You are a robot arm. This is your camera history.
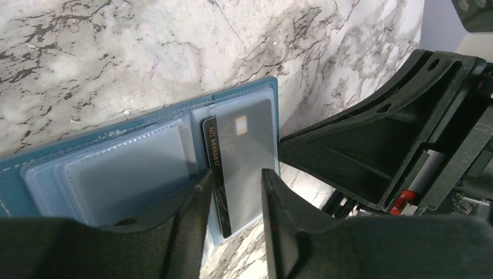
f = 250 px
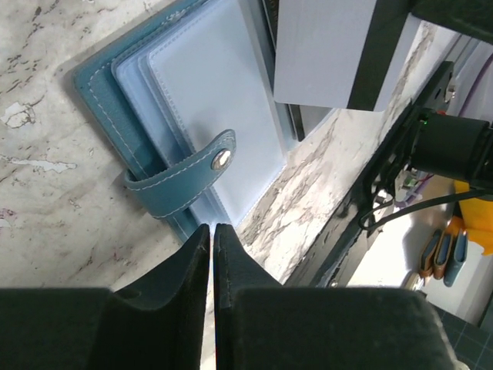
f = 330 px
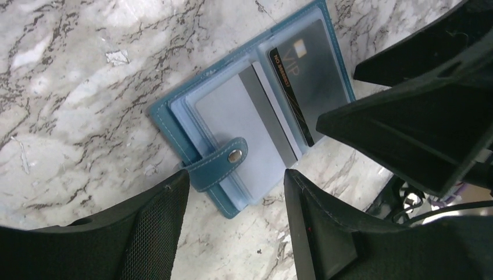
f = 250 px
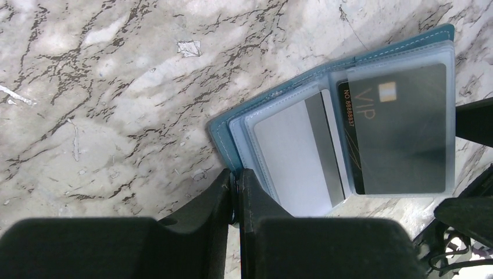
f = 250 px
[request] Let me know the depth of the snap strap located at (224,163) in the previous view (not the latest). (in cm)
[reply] 15.8 centimeters
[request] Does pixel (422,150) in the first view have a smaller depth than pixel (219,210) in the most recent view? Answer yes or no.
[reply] No
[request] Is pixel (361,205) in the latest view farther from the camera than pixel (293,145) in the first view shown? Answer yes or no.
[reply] Yes
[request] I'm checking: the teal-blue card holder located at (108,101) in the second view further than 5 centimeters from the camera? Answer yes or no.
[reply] Yes
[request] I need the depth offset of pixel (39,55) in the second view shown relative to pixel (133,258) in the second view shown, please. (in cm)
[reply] -5.0 centimeters
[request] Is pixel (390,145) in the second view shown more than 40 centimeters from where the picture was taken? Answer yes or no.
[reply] No
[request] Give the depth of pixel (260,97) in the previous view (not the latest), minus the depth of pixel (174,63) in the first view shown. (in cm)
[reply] 5.0 centimeters
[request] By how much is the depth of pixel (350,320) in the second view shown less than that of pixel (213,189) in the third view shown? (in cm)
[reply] 14.3 centimeters
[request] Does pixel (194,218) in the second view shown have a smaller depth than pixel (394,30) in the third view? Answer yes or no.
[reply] Yes
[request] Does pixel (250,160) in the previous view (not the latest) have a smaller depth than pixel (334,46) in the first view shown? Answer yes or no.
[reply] Yes
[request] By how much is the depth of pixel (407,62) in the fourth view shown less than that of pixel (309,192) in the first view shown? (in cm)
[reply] 13.3 centimeters
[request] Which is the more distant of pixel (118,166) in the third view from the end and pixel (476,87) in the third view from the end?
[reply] Pixel (476,87) in the third view from the end
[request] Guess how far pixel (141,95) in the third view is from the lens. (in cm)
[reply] 14.8 centimeters
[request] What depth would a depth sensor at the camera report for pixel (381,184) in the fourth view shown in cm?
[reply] 17.3 centimeters
